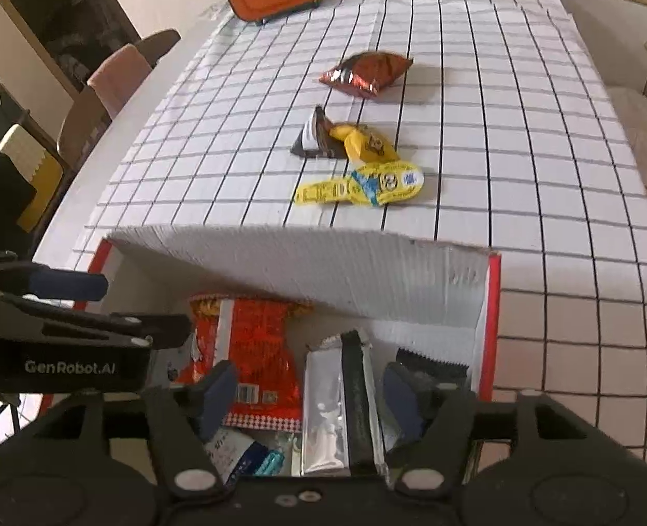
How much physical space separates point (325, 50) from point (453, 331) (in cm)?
45.9

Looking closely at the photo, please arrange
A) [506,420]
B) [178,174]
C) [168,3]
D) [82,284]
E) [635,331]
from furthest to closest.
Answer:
[168,3]
[178,174]
[635,331]
[82,284]
[506,420]

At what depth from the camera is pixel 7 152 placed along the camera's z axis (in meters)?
1.351

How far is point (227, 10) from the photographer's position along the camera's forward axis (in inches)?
29.53

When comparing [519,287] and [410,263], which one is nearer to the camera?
[410,263]

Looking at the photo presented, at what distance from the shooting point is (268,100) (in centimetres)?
48.5

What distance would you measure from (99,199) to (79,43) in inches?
130.46

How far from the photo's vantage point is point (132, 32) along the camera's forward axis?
237.6cm

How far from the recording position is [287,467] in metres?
0.245

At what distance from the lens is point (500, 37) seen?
44.9 cm

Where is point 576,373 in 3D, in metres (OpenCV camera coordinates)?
(0.184, 0.078, 0.227)

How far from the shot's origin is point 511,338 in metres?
0.256

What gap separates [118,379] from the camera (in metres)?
0.116

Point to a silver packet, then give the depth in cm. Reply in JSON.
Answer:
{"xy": [334, 414], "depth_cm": 21.8}

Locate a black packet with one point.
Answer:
(432,371)

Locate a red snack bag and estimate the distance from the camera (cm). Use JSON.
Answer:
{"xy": [262, 346], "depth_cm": 26.0}

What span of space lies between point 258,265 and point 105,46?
3499mm

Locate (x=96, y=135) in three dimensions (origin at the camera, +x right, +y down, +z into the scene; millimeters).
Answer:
(-510, -295, 731)

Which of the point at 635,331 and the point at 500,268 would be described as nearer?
the point at 500,268

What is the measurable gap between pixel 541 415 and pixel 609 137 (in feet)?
1.302
